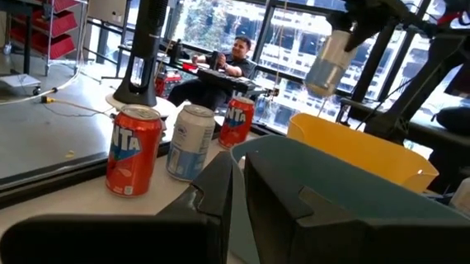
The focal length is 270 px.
The yellow bin @ (373, 153) doesn't move. Which way, right or left, does the red can @ (137, 130) need to travel in the image to reach it?
right

Compared with the yellow bin @ (373, 153), is the silver can @ (195, 122) further right or left in the photo?
left

Quick check: is the silver can @ (195, 122) too wide for fingers that open to 10 cm? Answer yes or no.
No.

If the yellow bin @ (373, 153) were pushed to the red can @ (137, 130), would it move closer to the viewer or farther from the viewer?
closer

Would a finger opening of 13 cm be wide enough for the red can @ (137, 130)? Answer yes or no.
Yes.

